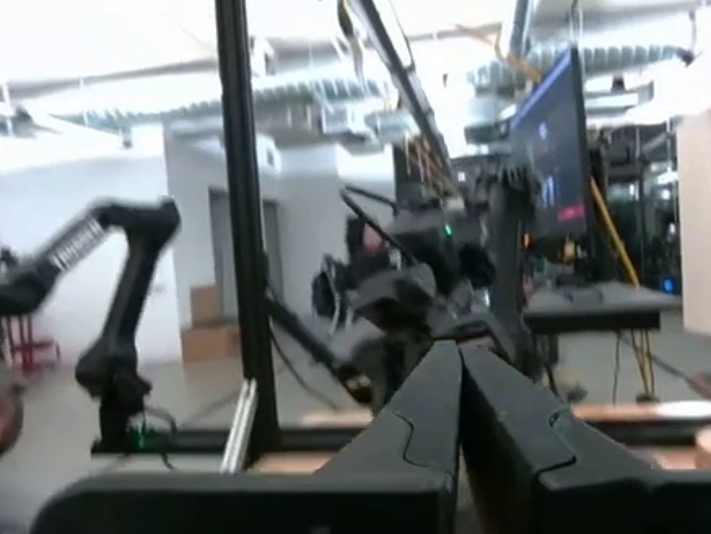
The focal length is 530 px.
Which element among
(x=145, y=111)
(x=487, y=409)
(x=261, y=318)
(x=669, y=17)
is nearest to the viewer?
(x=487, y=409)

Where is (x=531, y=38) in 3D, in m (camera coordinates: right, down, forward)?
(1.365, -1.775, 3.967)

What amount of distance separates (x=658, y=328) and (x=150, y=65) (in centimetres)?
469.0

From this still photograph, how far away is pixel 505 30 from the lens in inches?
152.79

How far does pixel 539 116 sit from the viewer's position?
1294 millimetres

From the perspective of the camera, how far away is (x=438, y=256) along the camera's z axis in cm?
52.6

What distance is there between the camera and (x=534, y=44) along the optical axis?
4.009m

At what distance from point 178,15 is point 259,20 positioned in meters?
0.672

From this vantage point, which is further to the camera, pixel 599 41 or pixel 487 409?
pixel 599 41

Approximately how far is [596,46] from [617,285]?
3502 millimetres

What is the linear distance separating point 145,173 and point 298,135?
1.582m

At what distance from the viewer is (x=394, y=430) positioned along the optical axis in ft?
0.222

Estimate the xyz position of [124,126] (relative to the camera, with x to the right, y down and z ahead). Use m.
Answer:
(-2.226, -1.368, 5.389)

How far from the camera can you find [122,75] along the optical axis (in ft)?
15.628

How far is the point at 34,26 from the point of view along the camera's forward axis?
4.239 meters

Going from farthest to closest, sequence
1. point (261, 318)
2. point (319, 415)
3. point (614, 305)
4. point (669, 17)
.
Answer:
point (669, 17) > point (614, 305) > point (319, 415) > point (261, 318)

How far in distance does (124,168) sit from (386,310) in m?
5.464

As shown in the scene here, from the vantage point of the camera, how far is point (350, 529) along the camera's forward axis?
35mm

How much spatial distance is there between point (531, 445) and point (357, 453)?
2.1 centimetres

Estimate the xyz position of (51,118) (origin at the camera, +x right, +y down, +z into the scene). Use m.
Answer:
(-2.856, -1.408, 5.304)

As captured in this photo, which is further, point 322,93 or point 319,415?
point 322,93

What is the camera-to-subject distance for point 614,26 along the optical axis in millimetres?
3840
